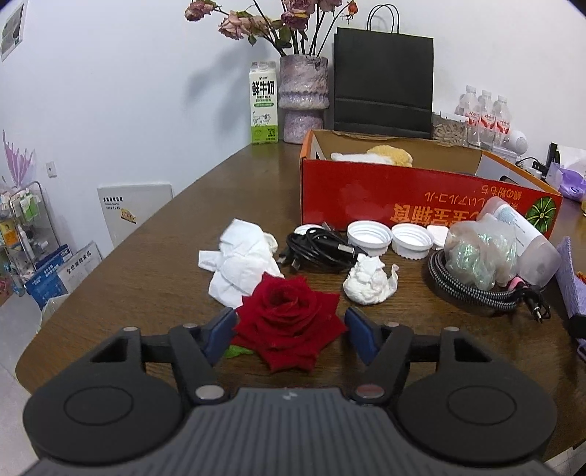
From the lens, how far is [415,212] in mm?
244

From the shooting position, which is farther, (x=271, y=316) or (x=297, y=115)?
(x=297, y=115)

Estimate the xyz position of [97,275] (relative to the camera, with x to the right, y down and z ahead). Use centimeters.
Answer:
(-18.2, 2.8, 21.0)

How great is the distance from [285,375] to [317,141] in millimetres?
382

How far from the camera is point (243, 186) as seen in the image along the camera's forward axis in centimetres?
39.7

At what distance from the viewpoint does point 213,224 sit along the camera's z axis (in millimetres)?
290

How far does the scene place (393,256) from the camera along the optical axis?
0.230 m

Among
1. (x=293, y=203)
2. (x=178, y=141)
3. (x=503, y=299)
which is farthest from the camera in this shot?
(x=178, y=141)

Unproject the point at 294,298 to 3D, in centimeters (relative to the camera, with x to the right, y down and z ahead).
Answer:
(0.2, 2.6, 13.5)

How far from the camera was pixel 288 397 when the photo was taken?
57mm

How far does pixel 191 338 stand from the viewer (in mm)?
87

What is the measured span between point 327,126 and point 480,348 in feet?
2.360

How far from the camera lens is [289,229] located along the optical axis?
0.277 metres

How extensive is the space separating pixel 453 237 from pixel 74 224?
5.268ft

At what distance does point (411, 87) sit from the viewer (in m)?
0.552

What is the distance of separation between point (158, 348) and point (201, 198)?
0.300 meters

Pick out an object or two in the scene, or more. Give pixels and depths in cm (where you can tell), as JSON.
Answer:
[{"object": "clear plastic tub", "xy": [527, 234]}, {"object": "crumpled white tissue", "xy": [238, 260], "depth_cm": 16.8}, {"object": "iridescent plastic bag", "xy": [480, 252], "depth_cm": 15.7}, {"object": "braided grey cable", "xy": [468, 289]}, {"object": "brown wooden table", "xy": [146, 264], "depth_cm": 22.7}, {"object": "yellow plush toy", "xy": [392, 154], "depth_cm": 34.3}]

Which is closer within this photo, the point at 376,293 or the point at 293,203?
the point at 376,293
